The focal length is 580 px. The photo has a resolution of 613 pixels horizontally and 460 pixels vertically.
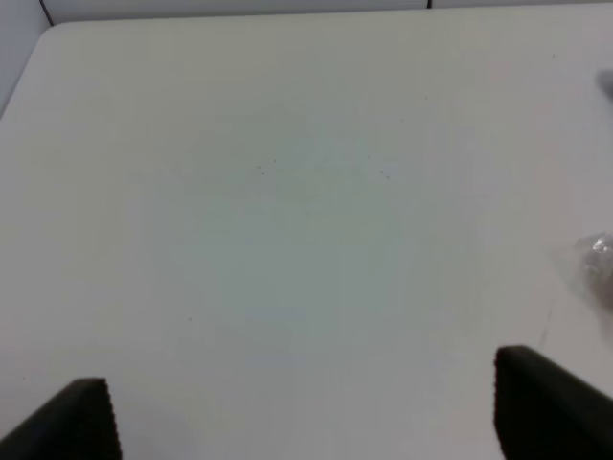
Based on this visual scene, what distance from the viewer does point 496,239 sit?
1.310 feet

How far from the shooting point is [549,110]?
0.48 meters

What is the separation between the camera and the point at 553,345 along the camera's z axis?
34.9 centimetres

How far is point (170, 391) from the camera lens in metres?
0.34

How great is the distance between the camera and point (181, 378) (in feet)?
1.12

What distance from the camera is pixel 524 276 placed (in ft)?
1.25

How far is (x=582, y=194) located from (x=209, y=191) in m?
0.27

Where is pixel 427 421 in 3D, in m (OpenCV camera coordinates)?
(0.068, 0.107, 0.324)

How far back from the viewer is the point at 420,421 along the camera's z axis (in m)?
0.32

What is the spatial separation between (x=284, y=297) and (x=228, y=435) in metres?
0.09

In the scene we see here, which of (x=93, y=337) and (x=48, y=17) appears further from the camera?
(x=48, y=17)

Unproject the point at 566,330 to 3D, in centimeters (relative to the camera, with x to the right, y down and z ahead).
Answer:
(15.8, 6.3, 35.5)

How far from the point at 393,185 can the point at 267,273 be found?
0.12m

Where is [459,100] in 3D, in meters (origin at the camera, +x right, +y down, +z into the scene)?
(0.130, -0.106, 0.492)

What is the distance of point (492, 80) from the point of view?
508 mm

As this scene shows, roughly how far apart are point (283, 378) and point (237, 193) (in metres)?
0.15

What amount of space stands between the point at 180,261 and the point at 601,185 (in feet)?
1.00

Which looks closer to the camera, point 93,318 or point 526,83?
point 93,318

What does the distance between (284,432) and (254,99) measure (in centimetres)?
28.6

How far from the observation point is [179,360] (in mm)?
347

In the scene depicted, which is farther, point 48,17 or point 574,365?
point 48,17
